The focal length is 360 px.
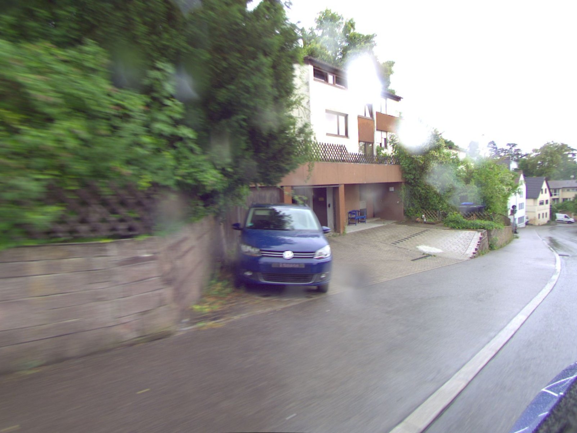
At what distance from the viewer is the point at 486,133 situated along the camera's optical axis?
2955cm

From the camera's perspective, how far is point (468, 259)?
12.9 metres

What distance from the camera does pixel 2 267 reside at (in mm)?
2898

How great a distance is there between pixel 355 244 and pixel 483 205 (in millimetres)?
9992

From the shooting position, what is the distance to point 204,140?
6.18 m

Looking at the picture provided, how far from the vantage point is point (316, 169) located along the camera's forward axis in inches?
585

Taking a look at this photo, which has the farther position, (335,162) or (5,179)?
(335,162)

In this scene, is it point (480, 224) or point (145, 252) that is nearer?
point (145, 252)

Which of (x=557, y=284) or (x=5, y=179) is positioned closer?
(x=5, y=179)

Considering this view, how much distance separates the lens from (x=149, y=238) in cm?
383

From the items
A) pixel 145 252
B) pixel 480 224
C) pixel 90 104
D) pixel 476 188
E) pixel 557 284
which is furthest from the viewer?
pixel 476 188

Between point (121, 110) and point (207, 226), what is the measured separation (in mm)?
3741

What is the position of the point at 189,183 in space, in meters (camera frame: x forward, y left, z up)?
(4.88, 1.37, 0.44)

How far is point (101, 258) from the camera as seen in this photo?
11.4 feet

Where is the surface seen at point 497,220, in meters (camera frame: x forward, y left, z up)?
(18.60, -10.43, -0.20)

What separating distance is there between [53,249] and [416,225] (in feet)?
59.6

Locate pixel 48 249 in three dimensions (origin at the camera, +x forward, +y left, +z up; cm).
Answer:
(314, 219, -29)

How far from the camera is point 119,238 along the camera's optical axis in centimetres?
365

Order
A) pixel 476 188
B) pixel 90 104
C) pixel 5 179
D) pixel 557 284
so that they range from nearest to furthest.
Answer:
pixel 5 179, pixel 90 104, pixel 557 284, pixel 476 188

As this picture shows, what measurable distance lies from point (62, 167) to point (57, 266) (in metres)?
0.91

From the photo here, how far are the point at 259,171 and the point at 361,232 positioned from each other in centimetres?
1068

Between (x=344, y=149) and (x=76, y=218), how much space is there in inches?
685

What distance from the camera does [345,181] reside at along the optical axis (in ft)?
54.1
